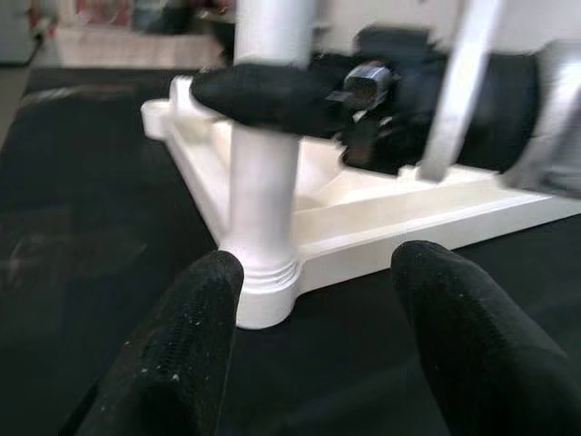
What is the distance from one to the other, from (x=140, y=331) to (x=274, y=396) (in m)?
0.14

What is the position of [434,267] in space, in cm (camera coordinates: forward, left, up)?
(8.3, -3.3, -1.0)

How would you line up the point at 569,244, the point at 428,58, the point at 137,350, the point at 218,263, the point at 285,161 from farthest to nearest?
the point at 569,244, the point at 285,161, the point at 428,58, the point at 218,263, the point at 137,350

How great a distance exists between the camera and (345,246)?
24.7 centimetres

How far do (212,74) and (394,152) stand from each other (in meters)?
0.08

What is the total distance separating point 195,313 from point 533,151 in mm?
130

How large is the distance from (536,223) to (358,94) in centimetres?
31.9

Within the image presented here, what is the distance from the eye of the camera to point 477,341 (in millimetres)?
63

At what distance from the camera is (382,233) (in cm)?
26.2

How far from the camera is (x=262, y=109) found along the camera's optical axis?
0.481 ft

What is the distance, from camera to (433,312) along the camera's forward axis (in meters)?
0.08

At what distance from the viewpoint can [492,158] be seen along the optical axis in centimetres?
13.8

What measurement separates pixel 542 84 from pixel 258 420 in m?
0.18

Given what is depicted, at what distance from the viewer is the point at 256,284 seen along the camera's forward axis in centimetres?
20.6

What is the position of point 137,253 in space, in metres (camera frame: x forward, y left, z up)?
(0.265, 0.110, -0.022)

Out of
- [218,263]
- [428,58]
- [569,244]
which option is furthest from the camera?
[569,244]

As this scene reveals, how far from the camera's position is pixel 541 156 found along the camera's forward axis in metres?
0.13

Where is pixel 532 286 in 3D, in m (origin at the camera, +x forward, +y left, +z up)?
(0.289, -0.193, -0.050)

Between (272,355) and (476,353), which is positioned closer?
(476,353)

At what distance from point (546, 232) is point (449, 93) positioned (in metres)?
0.32

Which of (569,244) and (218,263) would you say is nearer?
(218,263)

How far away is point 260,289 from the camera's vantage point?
0.21 meters

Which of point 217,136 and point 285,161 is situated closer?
point 285,161
